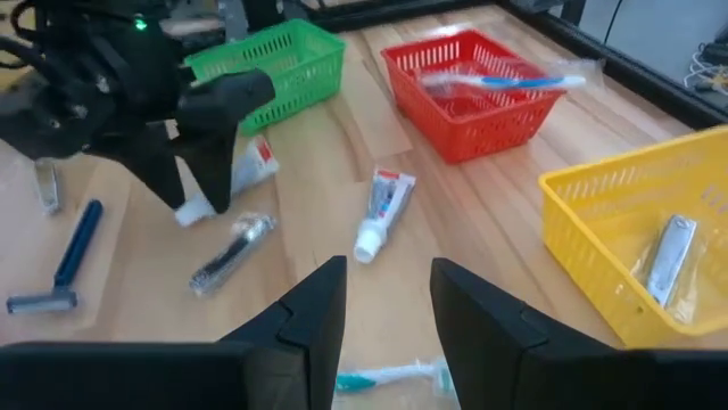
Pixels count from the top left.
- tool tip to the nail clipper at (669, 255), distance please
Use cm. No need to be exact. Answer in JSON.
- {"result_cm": 23}
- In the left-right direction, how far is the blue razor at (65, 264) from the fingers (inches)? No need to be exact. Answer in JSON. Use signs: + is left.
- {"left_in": 9}
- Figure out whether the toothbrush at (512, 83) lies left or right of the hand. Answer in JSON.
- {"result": "right"}
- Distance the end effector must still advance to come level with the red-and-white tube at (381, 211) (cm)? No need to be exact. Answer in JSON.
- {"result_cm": 17}
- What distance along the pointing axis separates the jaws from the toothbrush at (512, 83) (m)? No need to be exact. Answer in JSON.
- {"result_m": 0.25}
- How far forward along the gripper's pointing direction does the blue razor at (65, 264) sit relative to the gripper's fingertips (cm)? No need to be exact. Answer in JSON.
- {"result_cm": 15}
